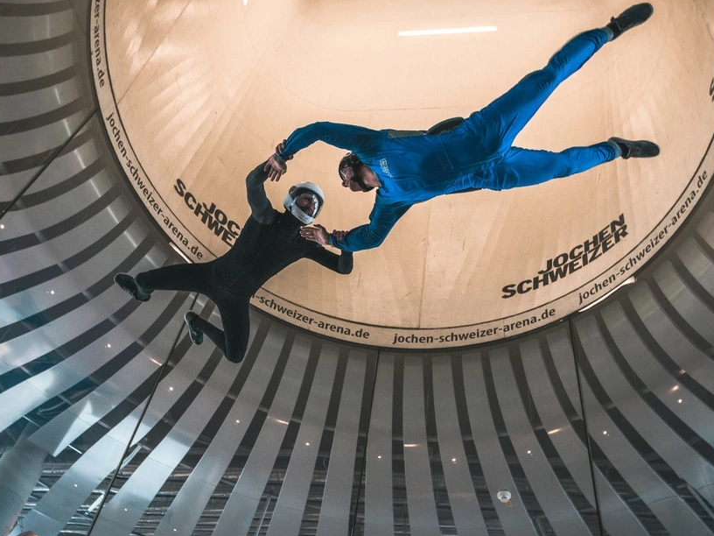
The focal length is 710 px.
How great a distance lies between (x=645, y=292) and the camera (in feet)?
15.2

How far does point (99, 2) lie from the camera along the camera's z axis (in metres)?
4.13

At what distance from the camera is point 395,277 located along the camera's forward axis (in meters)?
5.41

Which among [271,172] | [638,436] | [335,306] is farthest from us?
[335,306]

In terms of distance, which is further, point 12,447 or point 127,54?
point 127,54

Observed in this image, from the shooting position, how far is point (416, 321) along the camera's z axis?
5.31m

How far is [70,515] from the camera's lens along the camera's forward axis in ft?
12.1

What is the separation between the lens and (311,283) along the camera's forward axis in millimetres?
5288

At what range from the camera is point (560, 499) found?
4.08m

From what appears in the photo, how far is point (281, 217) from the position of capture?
383 centimetres

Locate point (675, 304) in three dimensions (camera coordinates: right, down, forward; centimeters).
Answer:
(195, 22, 444)

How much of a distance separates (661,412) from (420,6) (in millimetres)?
3382

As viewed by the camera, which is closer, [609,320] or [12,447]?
[12,447]

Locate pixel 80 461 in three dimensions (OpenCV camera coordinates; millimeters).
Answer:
(-1522, 1060, 3859)

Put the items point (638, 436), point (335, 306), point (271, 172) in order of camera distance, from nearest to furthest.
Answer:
1. point (271, 172)
2. point (638, 436)
3. point (335, 306)

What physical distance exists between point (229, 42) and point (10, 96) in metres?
1.75

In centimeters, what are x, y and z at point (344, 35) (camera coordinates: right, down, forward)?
(-10, -179, 556)

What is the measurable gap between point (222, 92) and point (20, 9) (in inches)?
65.0

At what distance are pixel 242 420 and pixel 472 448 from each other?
1.49m

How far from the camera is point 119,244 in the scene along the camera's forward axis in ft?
14.9

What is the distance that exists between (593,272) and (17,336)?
143 inches

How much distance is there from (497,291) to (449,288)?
1.15 feet
